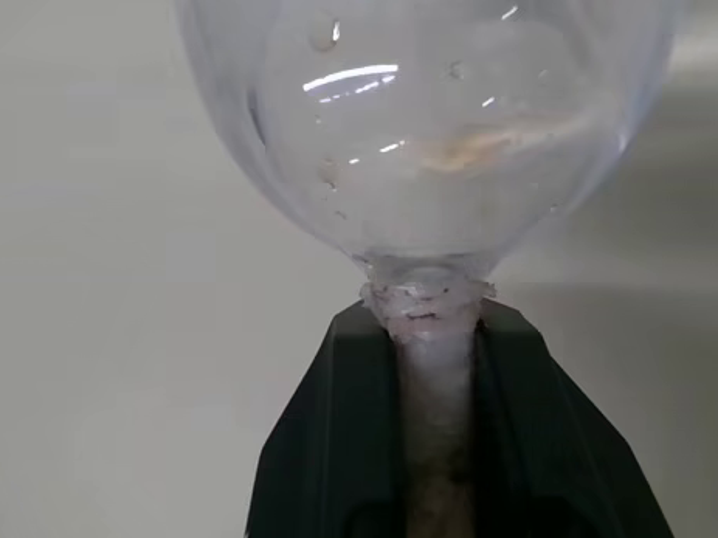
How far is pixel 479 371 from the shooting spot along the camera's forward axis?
7.4 centimetres

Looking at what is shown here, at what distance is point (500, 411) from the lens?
0.216 ft

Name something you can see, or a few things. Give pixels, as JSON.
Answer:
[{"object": "wine glass", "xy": [434, 86]}]

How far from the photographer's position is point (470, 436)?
0.075 metres

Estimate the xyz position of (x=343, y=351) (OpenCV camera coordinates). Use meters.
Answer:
(-0.002, 0.010, 0.075)

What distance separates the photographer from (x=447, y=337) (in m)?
0.076

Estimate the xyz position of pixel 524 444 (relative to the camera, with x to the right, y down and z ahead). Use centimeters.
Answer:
(1.7, 1.8, 6.3)

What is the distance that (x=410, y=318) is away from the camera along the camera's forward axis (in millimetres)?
76

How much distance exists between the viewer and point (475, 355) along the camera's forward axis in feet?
0.249

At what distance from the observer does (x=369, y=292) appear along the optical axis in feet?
0.271

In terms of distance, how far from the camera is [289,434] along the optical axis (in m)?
0.067
